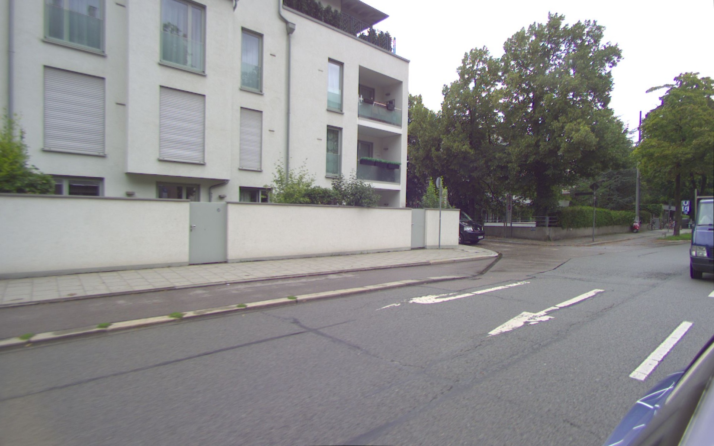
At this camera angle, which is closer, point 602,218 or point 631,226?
point 602,218

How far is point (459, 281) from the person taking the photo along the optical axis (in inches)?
360

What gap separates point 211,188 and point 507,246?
14305 millimetres

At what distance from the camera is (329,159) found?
55.1 ft

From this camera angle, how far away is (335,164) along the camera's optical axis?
16.9m

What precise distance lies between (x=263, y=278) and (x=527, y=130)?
69.9 ft

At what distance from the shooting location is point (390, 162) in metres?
18.8

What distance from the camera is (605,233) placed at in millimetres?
29422

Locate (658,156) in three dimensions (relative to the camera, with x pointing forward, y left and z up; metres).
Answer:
(27.76, -23.06, 4.49)

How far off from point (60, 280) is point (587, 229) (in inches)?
1233

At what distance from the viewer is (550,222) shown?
1006 inches

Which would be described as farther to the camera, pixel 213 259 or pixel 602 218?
pixel 602 218

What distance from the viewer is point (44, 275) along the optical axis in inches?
295

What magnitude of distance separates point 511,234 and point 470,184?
14.9 feet

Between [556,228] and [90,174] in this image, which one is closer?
[90,174]

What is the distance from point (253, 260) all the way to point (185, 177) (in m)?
4.33

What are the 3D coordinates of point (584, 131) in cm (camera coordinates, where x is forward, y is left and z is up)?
(1863, -1170, 423)

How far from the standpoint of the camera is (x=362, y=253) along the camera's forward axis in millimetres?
13070

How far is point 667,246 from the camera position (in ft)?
68.4

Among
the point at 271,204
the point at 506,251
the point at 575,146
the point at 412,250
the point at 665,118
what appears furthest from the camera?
the point at 665,118

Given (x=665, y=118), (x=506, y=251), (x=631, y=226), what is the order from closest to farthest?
(x=506, y=251) < (x=665, y=118) < (x=631, y=226)

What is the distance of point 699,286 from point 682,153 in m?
24.0

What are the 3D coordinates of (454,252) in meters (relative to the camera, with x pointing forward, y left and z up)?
(14.68, -4.06, -1.28)
